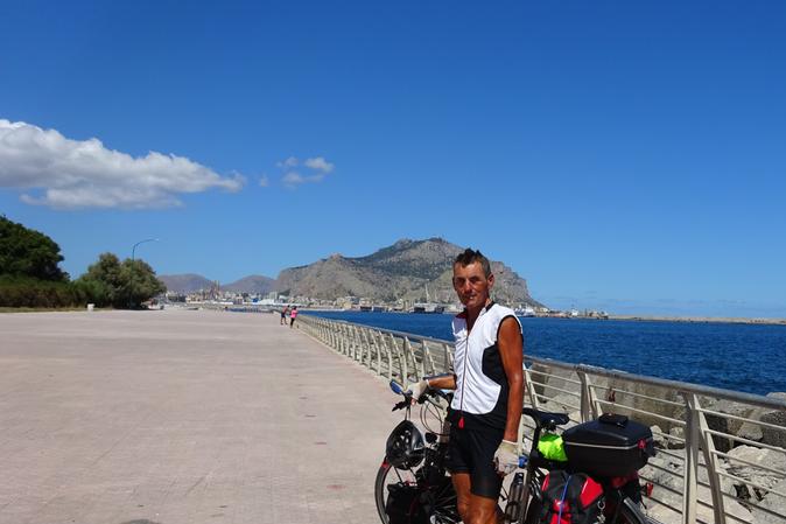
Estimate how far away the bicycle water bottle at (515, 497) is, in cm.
413.7
